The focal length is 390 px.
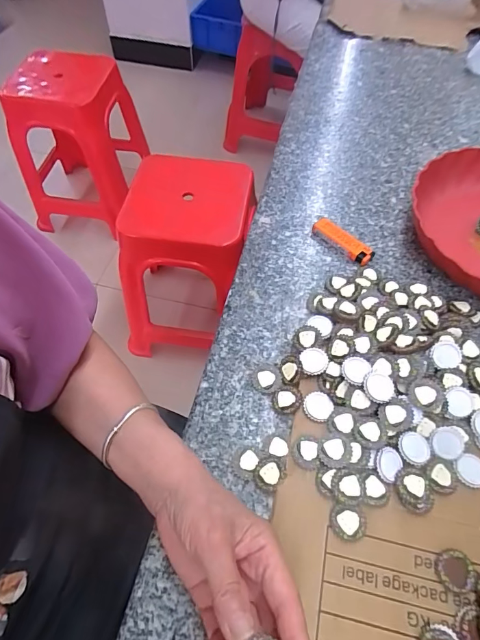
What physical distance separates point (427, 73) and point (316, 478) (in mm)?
721

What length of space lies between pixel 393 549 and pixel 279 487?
0.318 ft

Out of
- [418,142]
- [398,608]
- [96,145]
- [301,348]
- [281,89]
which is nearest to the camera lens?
[398,608]

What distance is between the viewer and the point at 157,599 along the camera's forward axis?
0.953 feet

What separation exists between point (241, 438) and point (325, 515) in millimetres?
93

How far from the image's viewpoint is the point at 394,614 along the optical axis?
0.928 ft

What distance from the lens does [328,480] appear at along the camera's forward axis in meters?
0.32

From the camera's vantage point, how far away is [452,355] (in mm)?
368

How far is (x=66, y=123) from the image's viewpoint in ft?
3.83

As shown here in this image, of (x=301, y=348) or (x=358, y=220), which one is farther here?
(x=358, y=220)

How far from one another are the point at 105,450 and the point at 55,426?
10.0cm

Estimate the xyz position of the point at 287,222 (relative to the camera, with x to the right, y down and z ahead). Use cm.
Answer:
(6.2, -12.5, 50.3)

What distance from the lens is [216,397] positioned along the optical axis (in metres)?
0.38

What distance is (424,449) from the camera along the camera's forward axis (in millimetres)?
335

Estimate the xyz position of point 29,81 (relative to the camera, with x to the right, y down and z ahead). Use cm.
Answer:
(-64.2, -73.0, 119.8)

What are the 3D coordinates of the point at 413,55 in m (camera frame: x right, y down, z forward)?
(0.317, -0.483, 0.717)

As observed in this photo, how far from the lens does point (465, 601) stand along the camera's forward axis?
0.934 ft

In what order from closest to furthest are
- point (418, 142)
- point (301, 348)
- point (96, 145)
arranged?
point (301, 348), point (418, 142), point (96, 145)

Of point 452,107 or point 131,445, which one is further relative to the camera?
point 452,107

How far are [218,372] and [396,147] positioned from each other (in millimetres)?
445

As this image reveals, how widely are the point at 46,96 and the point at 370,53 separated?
0.94 metres

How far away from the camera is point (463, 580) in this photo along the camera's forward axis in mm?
290

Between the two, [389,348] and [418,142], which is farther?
[418,142]
